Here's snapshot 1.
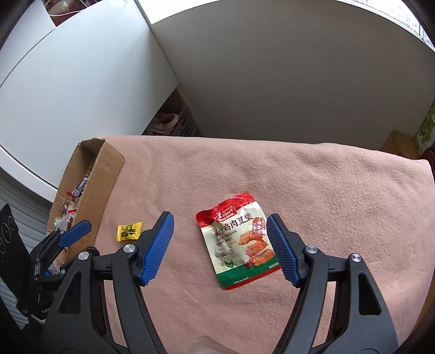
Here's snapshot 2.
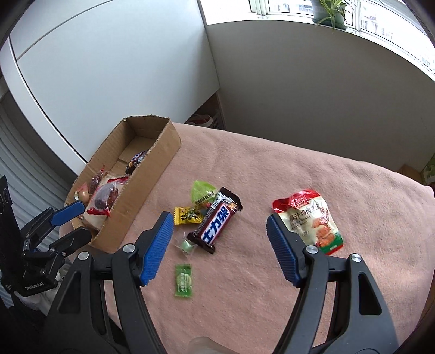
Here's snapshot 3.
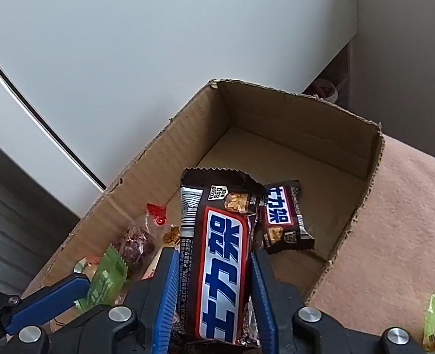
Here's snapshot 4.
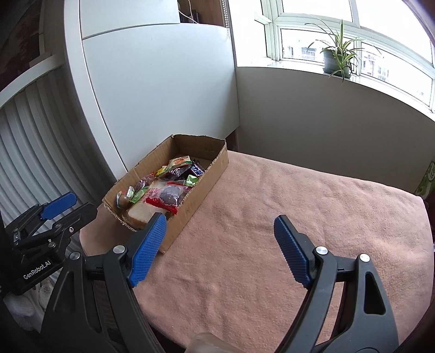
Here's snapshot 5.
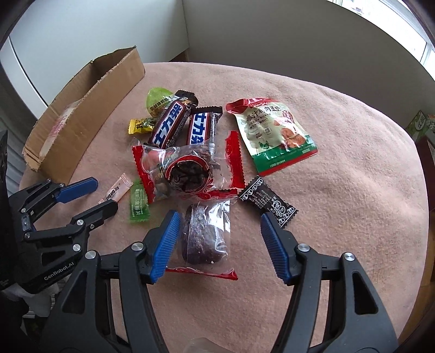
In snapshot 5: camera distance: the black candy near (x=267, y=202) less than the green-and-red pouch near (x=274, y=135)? Yes
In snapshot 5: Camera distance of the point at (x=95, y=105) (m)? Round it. 0.18 meters
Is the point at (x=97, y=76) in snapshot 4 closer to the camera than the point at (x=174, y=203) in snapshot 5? No
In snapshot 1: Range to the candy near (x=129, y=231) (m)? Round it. 0.21 meters
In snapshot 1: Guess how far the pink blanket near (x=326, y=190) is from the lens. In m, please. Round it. 0.16 meters
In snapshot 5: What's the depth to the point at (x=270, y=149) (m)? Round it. 0.16 meters
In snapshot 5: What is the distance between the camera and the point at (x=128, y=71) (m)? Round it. 0.21 meters
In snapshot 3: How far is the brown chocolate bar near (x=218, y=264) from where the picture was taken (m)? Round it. 0.11 meters
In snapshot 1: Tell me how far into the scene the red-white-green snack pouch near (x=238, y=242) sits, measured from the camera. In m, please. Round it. 0.16 meters
